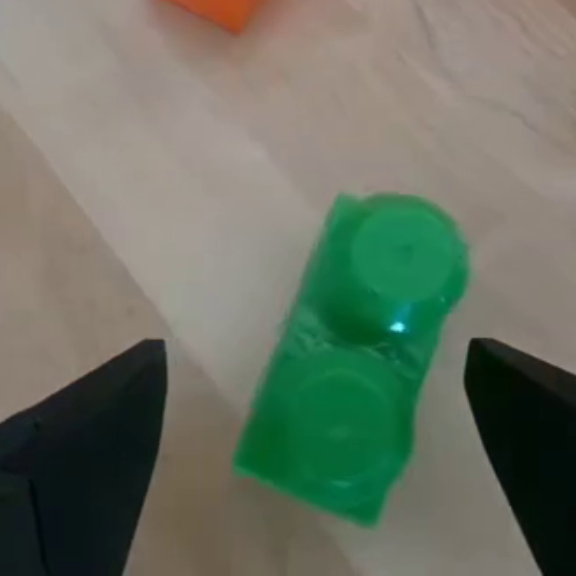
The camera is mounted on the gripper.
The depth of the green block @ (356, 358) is 4 inches.
